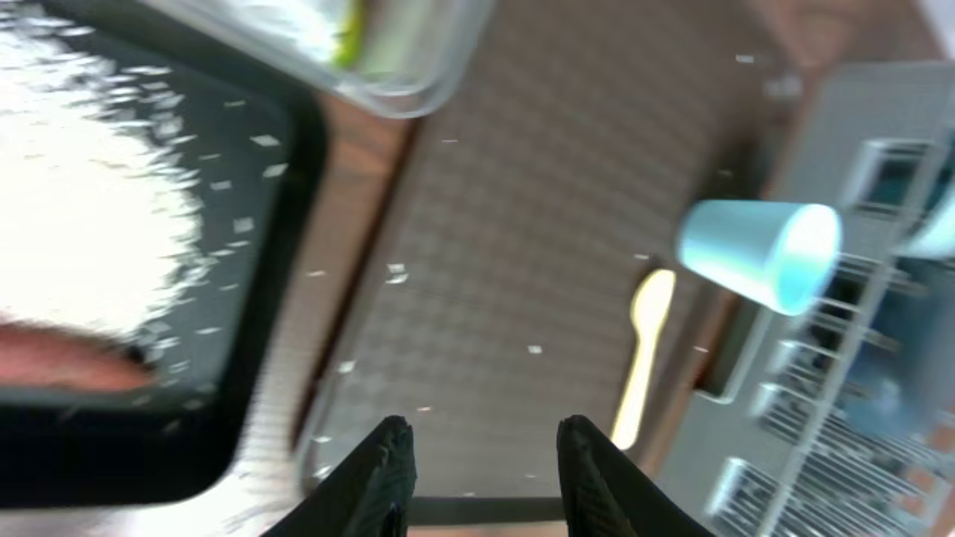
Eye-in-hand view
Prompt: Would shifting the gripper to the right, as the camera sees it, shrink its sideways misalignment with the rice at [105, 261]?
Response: no

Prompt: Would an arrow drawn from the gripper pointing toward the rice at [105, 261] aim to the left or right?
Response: left

